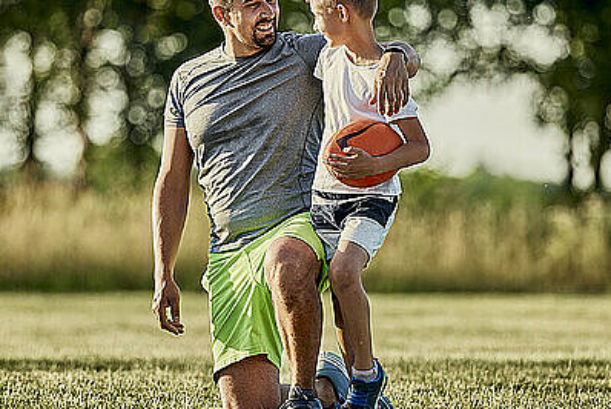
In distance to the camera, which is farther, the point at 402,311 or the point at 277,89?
the point at 402,311

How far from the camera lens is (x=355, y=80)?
1067 centimetres

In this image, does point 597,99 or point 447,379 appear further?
point 597,99

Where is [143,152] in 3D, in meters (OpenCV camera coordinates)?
(-2.48, -0.79, 48.37)

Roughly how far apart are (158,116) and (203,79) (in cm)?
3589

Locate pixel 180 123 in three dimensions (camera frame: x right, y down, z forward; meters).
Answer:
(-0.46, -0.30, 11.63)

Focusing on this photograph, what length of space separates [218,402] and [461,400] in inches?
38.5

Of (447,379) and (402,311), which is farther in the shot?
(402,311)

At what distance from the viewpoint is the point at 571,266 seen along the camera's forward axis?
1434 inches

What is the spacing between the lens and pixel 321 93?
11.4m

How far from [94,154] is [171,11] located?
6392mm

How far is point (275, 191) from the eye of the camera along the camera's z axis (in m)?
11.2

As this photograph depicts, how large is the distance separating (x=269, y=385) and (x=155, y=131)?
121ft

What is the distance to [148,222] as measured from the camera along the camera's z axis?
36106mm

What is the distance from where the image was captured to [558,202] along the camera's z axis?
40703 millimetres

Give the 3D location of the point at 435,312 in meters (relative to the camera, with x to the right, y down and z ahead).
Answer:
(1.14, 0.95, 27.87)

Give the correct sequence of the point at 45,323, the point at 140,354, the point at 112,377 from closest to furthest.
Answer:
1. the point at 112,377
2. the point at 140,354
3. the point at 45,323

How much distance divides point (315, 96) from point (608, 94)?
3193 centimetres

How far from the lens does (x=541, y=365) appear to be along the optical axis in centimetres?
1687

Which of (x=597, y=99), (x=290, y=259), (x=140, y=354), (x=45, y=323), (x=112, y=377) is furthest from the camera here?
(x=597, y=99)

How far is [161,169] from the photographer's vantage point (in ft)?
38.5

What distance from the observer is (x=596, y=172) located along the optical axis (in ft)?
143

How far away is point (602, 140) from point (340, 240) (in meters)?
33.8
